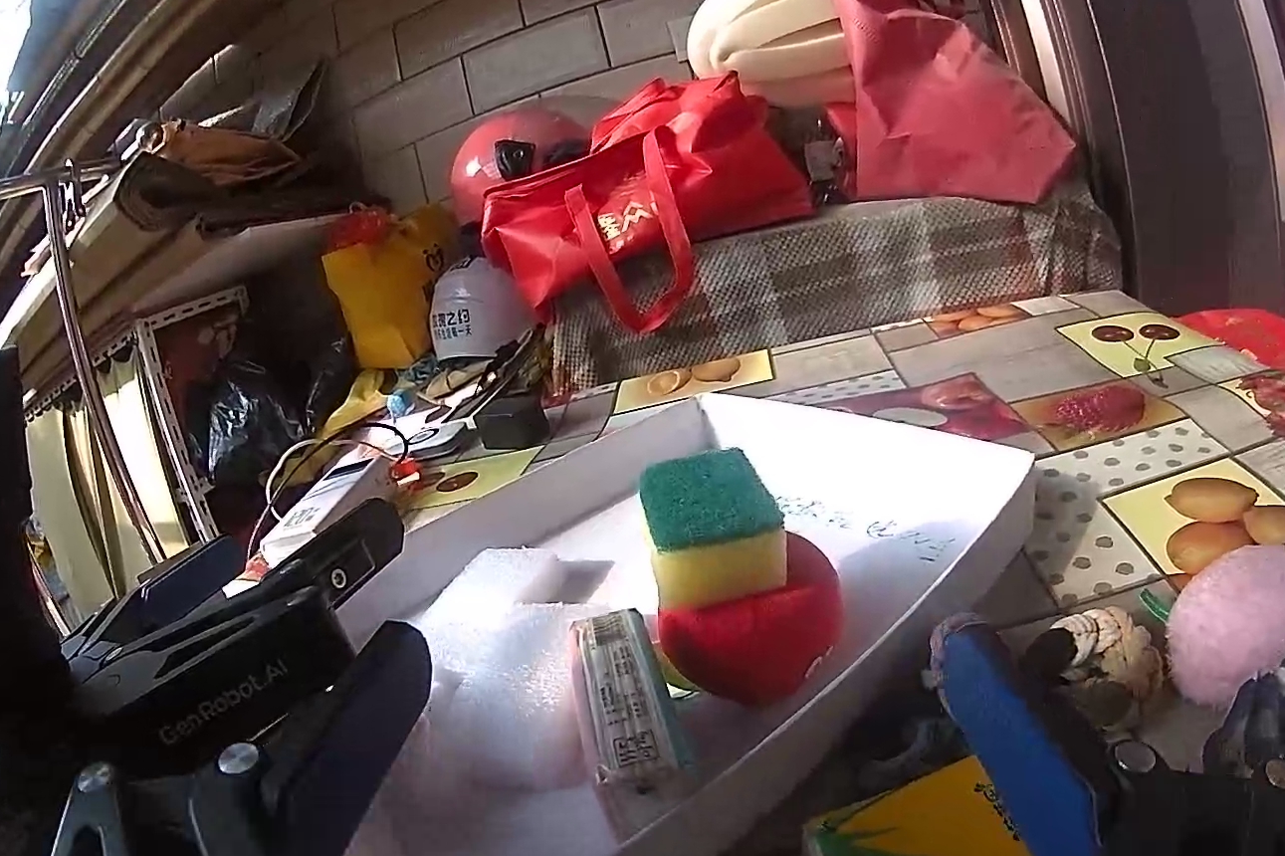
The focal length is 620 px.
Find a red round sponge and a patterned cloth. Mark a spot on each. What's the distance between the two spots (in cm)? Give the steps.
Red round sponge: at (751, 651), depth ≈ 19.2 cm
Patterned cloth: at (840, 269), depth ≈ 69.3 cm
Difference in the image plane ≈ 32.0 cm
Depth difference = 69.3 - 19.2 = 50.1 cm
Straight-line distance = √(difference in the image plane² + depth difference²) = √(32.0² + 50.1²) = 59.4 cm
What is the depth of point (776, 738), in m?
0.153
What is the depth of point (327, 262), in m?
0.808
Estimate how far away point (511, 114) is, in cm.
82.1
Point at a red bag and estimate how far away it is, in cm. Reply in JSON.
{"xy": [685, 161], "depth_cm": 66.2}
